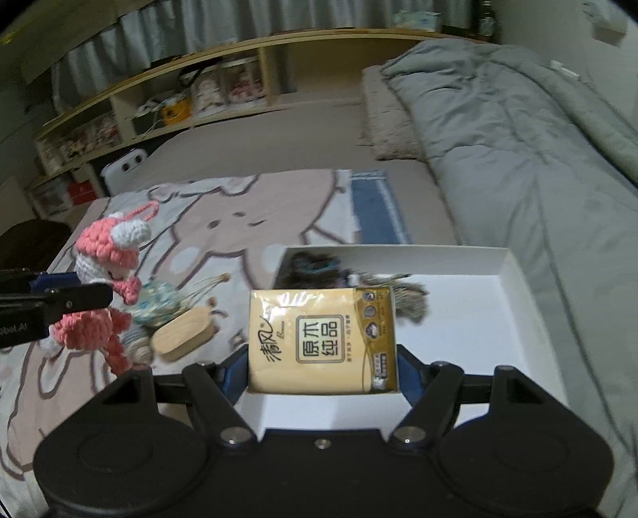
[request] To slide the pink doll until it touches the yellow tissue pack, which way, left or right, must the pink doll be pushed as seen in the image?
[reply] right
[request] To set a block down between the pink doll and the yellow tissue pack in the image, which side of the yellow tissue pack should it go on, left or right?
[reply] left
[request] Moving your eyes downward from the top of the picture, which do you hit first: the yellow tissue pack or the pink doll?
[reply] the pink doll
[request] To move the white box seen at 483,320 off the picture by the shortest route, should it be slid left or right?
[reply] right
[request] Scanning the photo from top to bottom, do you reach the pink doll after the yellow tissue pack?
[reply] no
